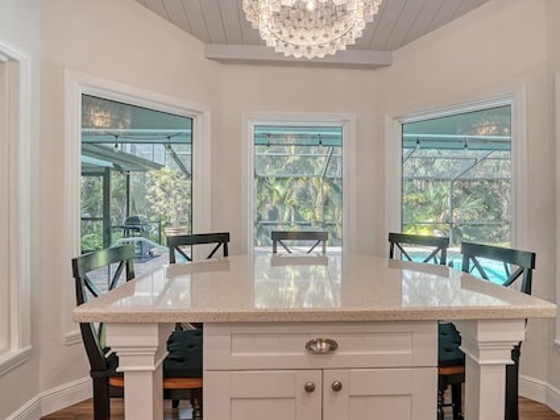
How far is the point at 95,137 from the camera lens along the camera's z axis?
264cm

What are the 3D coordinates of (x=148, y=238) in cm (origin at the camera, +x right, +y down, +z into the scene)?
(-100, 22, 294)

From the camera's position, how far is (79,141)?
2461 mm

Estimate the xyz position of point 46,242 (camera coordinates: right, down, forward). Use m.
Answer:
(-1.38, 0.20, 2.30)

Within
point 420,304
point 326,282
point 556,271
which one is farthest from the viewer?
point 556,271

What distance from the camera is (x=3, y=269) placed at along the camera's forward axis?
2.07 metres

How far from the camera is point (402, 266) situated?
185cm

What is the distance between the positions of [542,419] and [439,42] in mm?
2627

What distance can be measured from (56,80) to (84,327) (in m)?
1.65

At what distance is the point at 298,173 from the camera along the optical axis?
3449 mm

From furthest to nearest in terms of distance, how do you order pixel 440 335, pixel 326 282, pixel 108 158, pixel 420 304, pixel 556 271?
pixel 108 158 → pixel 556 271 → pixel 440 335 → pixel 326 282 → pixel 420 304

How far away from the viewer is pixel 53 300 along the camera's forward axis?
2.33 meters

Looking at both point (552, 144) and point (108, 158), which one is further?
point (108, 158)

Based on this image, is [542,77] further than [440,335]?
Yes

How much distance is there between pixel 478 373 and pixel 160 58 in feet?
9.24

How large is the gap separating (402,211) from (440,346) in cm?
178

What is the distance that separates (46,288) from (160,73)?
1673mm

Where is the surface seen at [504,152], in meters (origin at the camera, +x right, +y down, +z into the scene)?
(1.59, -0.41, 2.66)

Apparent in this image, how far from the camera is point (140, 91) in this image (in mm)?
2735

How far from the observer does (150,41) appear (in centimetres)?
281

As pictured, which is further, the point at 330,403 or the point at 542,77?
the point at 542,77

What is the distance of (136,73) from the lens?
8.93ft

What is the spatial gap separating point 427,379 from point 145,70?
264cm
